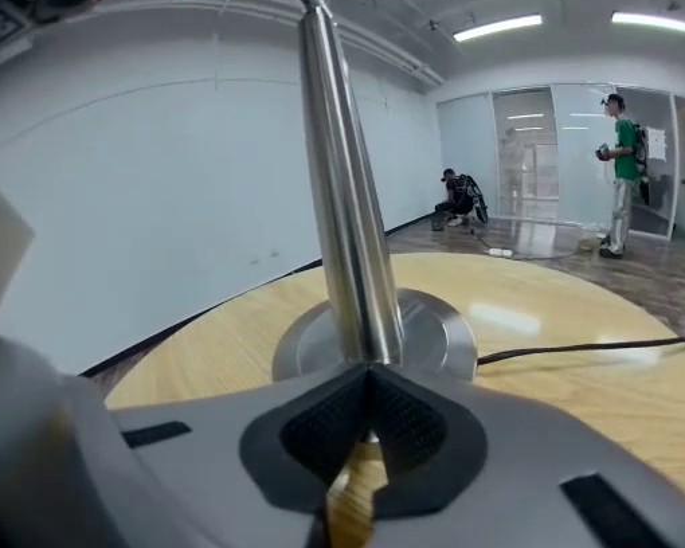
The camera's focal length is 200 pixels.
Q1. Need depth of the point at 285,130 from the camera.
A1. 198.0 cm

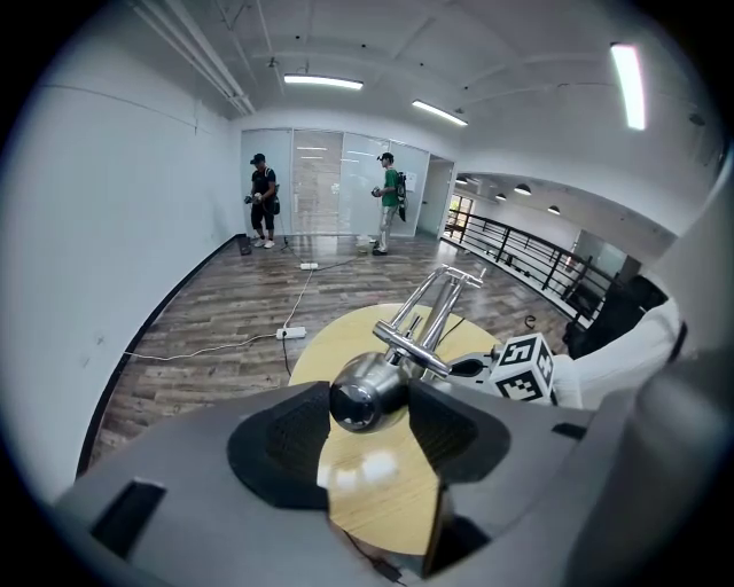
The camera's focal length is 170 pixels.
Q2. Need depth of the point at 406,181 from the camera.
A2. 408.6 cm

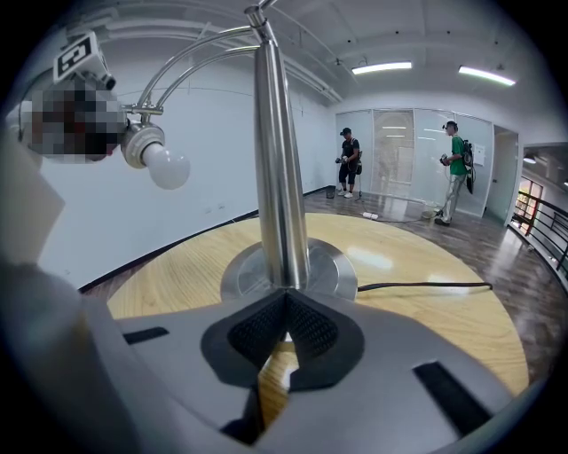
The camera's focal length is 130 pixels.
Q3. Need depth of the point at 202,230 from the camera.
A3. 197.5 cm

